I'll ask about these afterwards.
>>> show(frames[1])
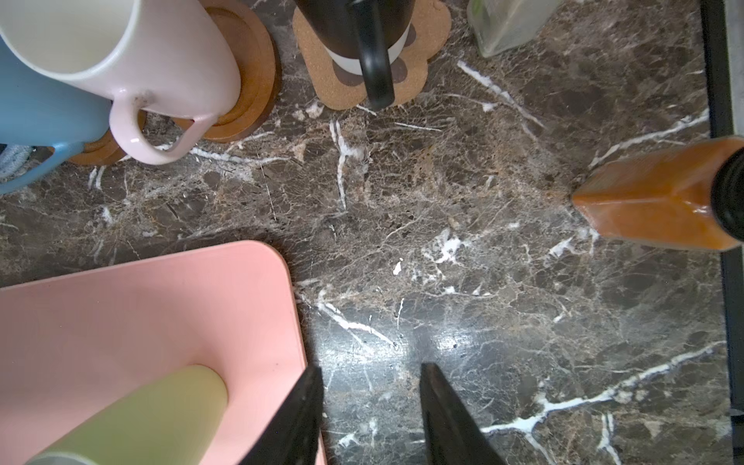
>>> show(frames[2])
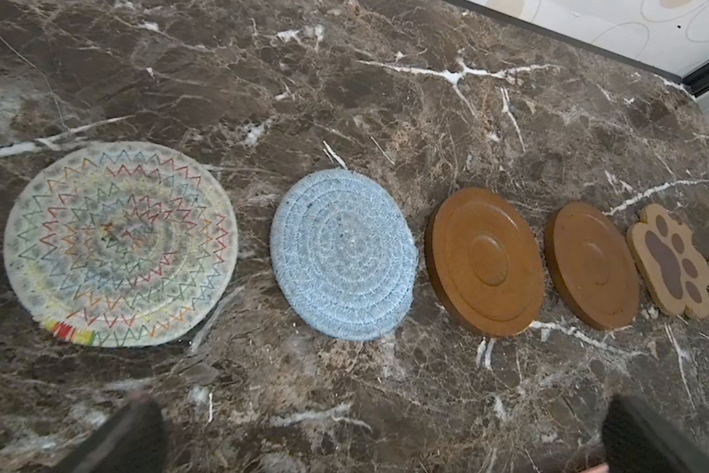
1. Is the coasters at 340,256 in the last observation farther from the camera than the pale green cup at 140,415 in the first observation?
yep
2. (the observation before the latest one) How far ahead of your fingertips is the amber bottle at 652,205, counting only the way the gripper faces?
2.9 inches
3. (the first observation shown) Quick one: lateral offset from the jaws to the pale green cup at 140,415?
6.0 inches left
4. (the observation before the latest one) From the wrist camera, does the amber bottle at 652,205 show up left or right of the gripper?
right
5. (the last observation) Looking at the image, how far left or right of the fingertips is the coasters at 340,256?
1.0 inches left
